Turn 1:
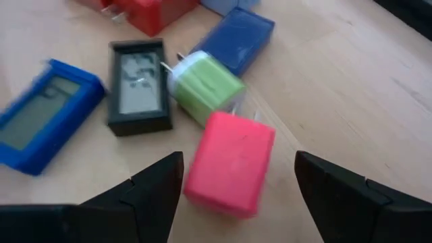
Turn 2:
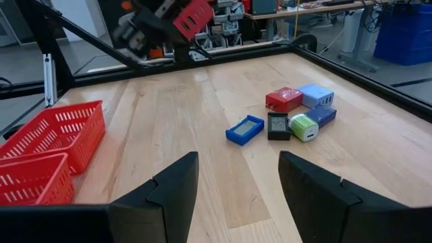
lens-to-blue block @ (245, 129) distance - 35.9 centimeters
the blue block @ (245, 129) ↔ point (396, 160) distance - 20.6 centimeters
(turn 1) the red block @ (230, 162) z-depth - 9.3 centimeters
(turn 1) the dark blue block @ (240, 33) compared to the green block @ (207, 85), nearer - the green block
